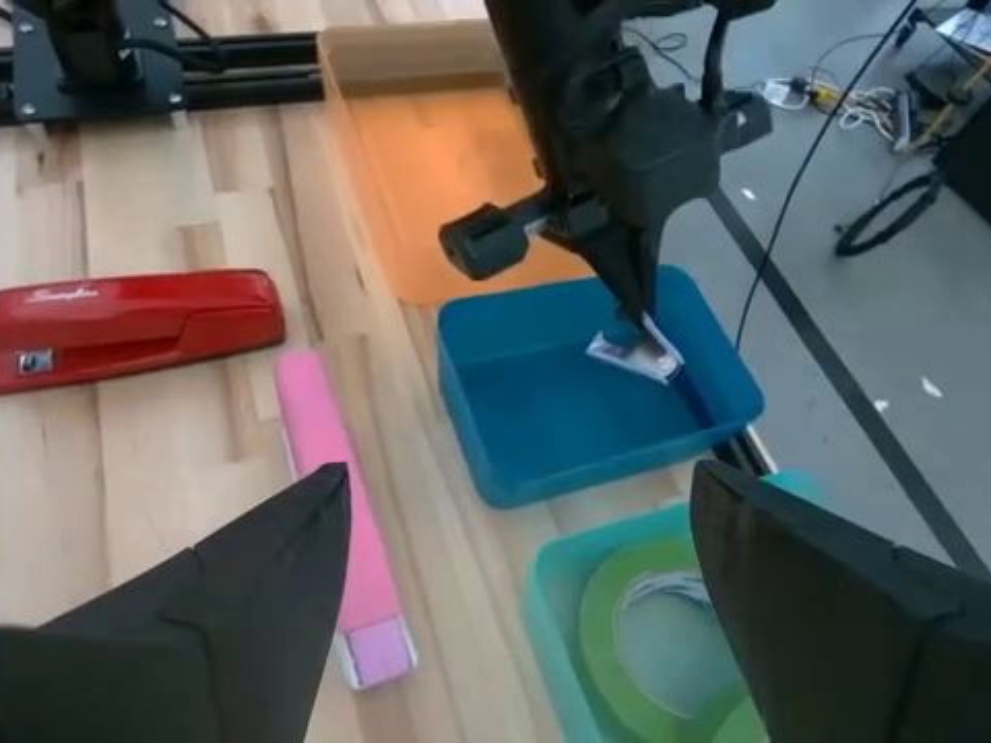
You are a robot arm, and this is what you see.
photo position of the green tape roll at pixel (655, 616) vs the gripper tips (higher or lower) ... Lower.
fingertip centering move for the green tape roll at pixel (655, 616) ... Right by 4.0 in / down by 8.6 in.
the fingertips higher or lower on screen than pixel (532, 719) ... Higher.
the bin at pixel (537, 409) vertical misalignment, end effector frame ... Down by 5.1 in.
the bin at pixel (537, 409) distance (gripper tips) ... 14.1 in.
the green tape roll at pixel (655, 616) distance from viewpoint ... 15.6 in.
